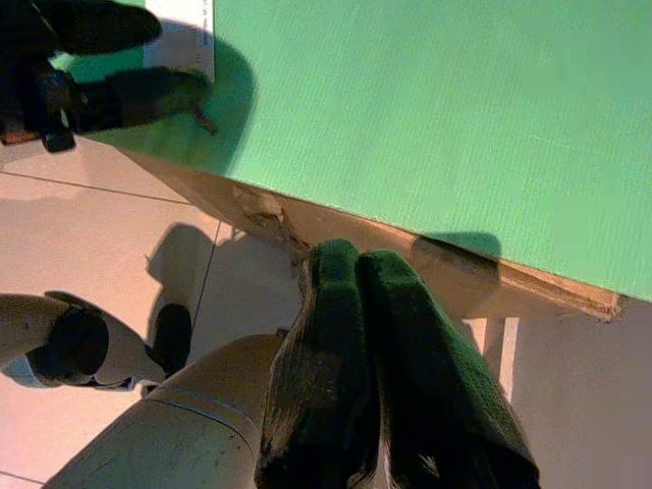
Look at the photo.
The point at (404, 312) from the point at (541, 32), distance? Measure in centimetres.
Close to 24.8 cm.
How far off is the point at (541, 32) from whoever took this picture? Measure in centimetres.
Maybe 24.0 cm.
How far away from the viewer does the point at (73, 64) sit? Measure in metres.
It's about 0.273 m away.
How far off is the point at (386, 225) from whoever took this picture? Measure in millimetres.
Around 243 mm.
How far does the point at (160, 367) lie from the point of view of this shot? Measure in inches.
Looks like 25.6 in.
